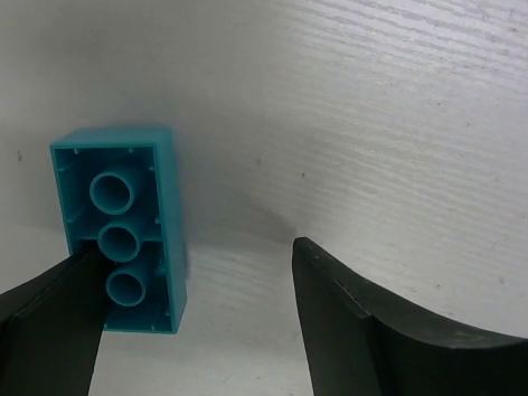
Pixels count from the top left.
**Question:** Do we move right or left to line up with the upturned cyan brick located at (120, 244)? Tell me briefly.
**Answer:** Left!

